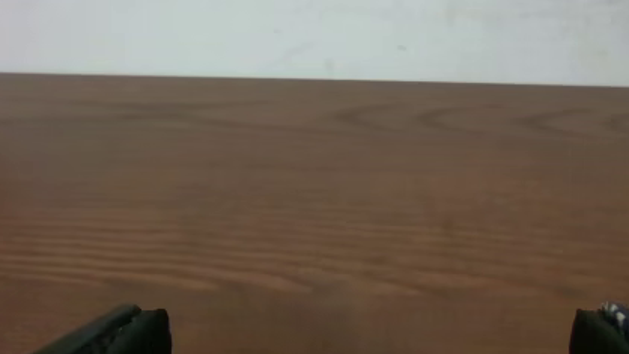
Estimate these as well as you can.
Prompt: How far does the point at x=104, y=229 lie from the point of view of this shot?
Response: ~389 mm

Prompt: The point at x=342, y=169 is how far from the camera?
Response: ~441 mm

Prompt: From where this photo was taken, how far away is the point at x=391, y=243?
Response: ~357 mm

